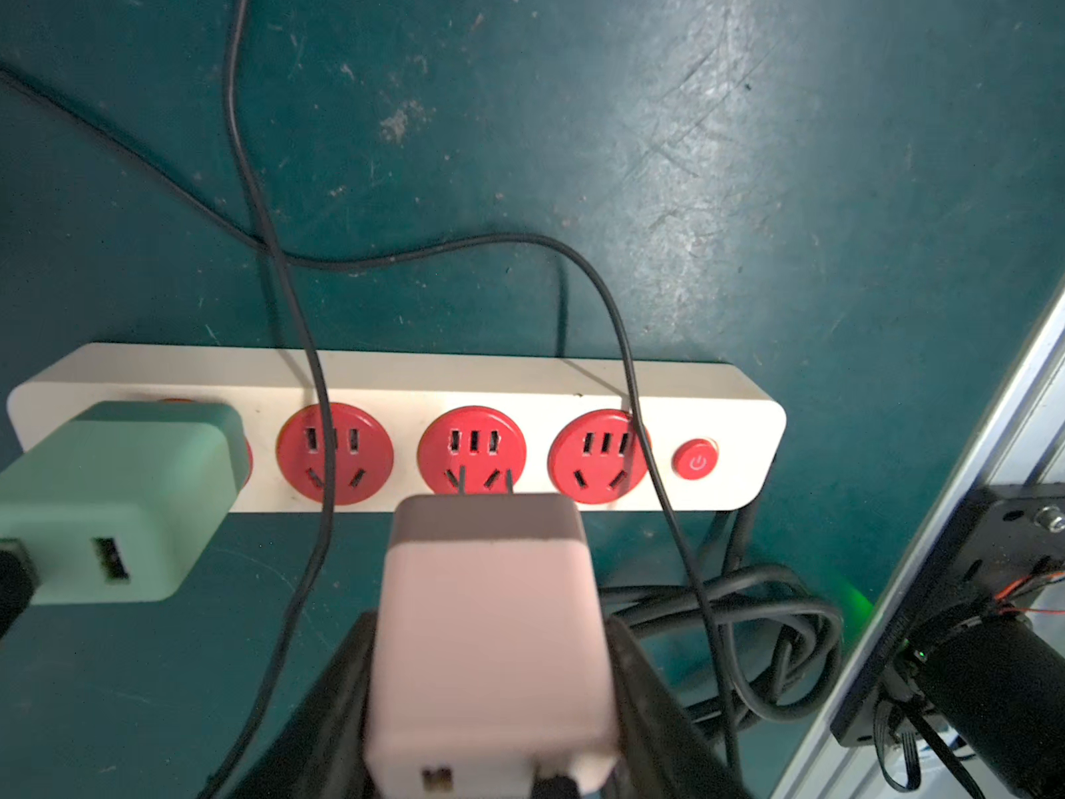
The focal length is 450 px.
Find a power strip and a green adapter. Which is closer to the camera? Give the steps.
Power strip: at (528, 401), depth ≈ 14.5 cm
Green adapter: at (111, 503), depth ≈ 9.2 cm
Depths: 9.2 < 14.5
Closer: green adapter
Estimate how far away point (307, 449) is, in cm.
14.2
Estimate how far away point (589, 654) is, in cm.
7.6
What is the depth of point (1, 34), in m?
0.115
